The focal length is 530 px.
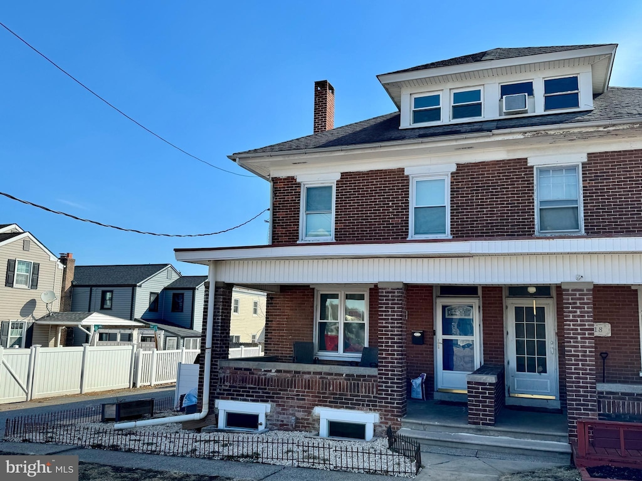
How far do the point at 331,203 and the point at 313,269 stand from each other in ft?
8.43

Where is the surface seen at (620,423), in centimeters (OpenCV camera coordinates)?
(432, 264, 761)

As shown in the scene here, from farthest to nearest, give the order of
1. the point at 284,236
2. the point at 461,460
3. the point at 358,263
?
the point at 284,236 > the point at 358,263 > the point at 461,460

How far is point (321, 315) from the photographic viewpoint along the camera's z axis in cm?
1313

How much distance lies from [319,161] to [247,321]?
26.1 meters

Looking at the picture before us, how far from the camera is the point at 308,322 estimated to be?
13.0 m

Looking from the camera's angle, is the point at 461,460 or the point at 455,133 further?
the point at 455,133

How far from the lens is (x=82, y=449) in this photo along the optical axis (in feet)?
30.9

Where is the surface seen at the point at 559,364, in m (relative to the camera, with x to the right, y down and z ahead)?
(5.02, 2.62, 11.12)

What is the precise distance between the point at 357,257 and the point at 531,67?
21.4 feet

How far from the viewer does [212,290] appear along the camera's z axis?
11.5 metres

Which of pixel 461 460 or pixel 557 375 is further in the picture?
pixel 557 375

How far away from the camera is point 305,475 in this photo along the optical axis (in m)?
7.84

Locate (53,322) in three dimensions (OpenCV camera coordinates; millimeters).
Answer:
(-13976, 4309, 27609)

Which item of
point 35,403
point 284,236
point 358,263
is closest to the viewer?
point 358,263

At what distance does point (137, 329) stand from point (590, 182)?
2475 cm

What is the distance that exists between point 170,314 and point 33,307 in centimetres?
873

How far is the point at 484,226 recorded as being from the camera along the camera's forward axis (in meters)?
11.4

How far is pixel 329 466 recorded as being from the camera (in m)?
8.28

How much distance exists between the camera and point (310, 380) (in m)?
10.7

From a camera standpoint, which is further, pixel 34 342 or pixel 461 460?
pixel 34 342

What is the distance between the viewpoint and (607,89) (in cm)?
1368

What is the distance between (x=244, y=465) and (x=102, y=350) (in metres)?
12.3
